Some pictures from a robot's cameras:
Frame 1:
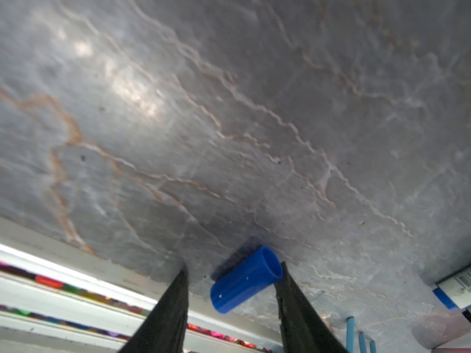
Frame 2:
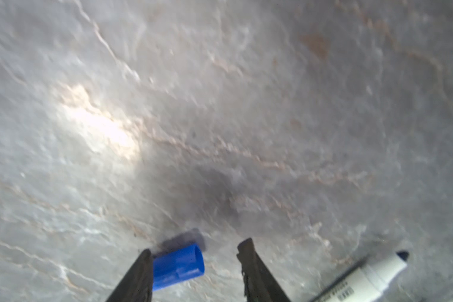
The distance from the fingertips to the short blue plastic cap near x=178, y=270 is 1.2 cm.
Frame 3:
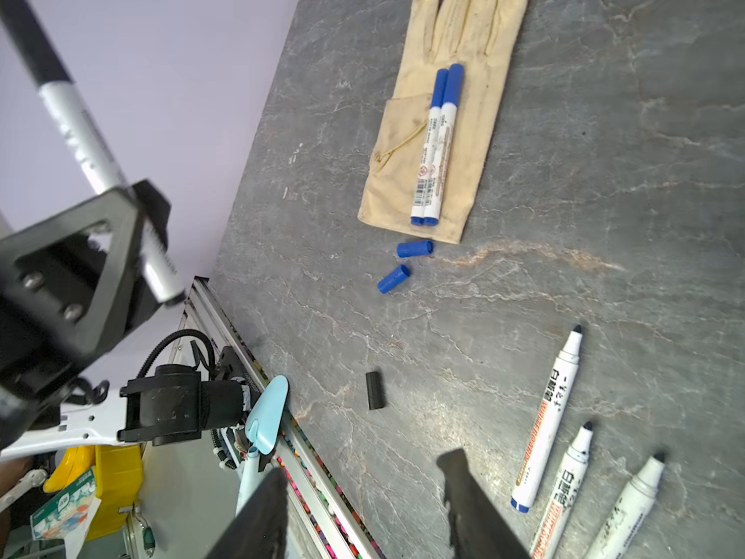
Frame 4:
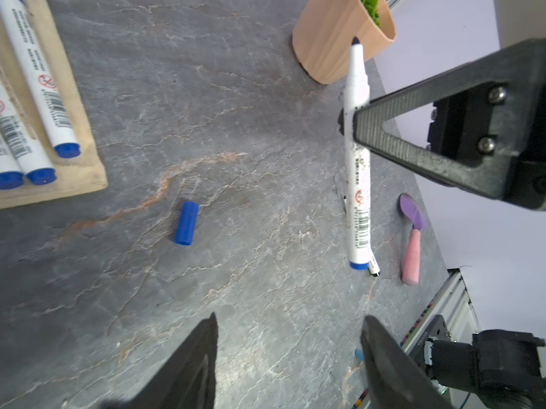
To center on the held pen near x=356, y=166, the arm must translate right.
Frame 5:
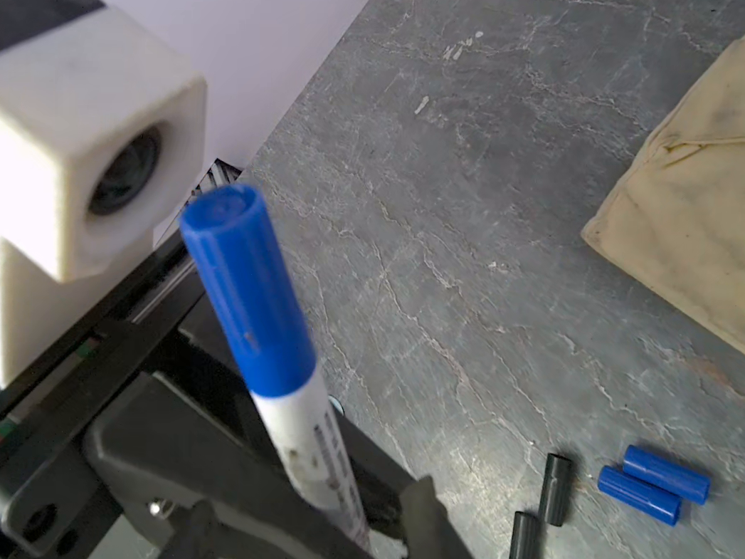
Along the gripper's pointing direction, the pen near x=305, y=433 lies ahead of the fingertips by 1.0 cm.
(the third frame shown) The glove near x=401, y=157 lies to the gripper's right.
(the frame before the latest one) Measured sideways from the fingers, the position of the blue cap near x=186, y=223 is 8.1 cm left.
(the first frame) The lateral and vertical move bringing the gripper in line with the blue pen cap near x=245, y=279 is 0.6 cm right and 0.9 cm up.
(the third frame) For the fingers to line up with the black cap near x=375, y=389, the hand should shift 1.0 cm right.
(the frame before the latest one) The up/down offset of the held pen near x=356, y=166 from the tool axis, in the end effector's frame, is 4.5 cm up.
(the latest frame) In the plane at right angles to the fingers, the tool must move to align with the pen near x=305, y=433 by 0.1 cm left and 1.3 cm up.
